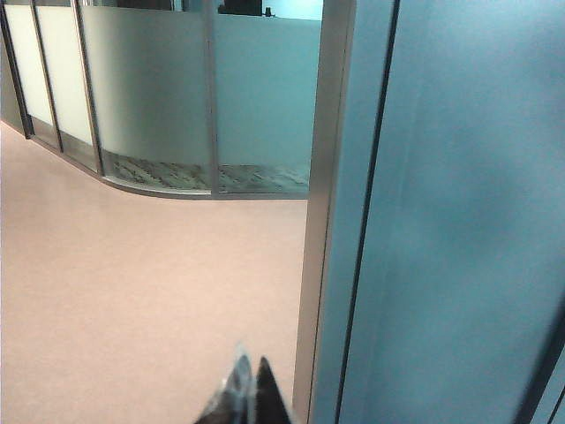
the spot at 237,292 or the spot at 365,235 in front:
spot at 365,235
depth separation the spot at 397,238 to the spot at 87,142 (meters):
2.68
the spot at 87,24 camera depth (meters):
2.49
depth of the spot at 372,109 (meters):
0.27
